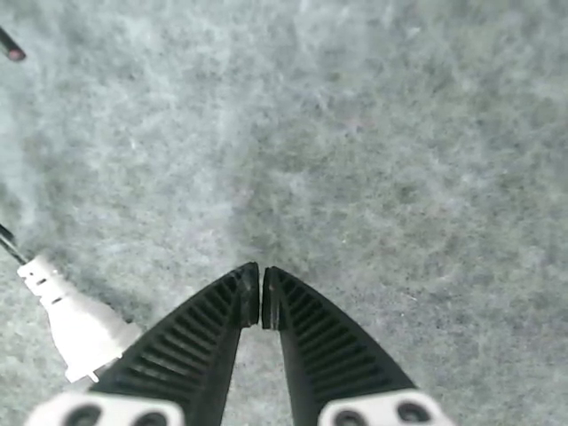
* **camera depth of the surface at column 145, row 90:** 0.11m
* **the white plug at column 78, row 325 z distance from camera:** 0.12m
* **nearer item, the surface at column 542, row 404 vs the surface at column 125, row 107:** The surface at column 125, row 107
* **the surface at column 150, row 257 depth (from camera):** 0.12m
